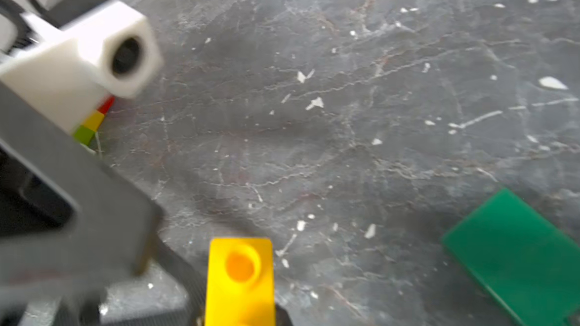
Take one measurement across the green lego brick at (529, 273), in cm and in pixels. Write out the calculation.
Actual size ≈ 3.3 cm
Edge pixels: (499, 304), (567, 236)
Apparent size = √((567 - 499)² + (304 - 236)²) = 96 px
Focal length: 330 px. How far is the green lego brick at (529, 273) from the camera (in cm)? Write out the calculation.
Distance = focal length × actual size / apparent size = 330 × 3.3 / 96 = 11.3 cm
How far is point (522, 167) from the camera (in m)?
0.143
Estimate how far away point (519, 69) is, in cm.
15.9
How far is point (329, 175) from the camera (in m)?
0.186
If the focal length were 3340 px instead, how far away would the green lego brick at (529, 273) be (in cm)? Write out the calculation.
Distance = focal length × actual size / apparent size = 3340 × 3.3 / 96 = 114.8 cm
